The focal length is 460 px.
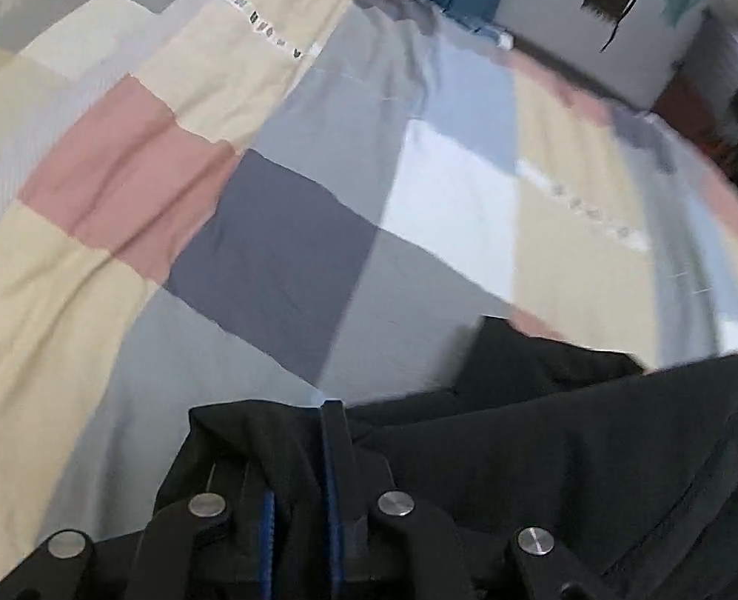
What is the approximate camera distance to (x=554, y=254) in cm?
50.1

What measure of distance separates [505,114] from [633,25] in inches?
72.79

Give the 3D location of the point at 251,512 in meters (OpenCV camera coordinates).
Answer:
(-0.021, 0.041, 0.079)

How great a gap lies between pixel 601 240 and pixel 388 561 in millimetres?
568

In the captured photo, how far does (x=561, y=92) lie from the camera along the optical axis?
674 millimetres

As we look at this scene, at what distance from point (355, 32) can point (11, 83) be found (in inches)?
18.25

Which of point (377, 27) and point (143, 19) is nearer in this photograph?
point (143, 19)

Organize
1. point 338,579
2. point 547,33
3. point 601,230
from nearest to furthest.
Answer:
point 338,579, point 601,230, point 547,33

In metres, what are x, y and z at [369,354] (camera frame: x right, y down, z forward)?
(0.001, 0.044, 0.371)

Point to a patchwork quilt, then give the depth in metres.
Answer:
(285, 227), 0.404 metres

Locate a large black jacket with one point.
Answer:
[633,464]

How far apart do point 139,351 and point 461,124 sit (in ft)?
1.511

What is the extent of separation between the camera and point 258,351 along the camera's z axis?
1.116 feet

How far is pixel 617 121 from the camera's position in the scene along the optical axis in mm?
690

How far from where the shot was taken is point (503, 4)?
68.49 inches

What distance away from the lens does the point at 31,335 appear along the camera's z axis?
273 millimetres

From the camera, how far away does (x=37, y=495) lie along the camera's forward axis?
0.765 ft

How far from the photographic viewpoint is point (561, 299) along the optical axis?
1.559ft

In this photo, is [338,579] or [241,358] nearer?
[338,579]
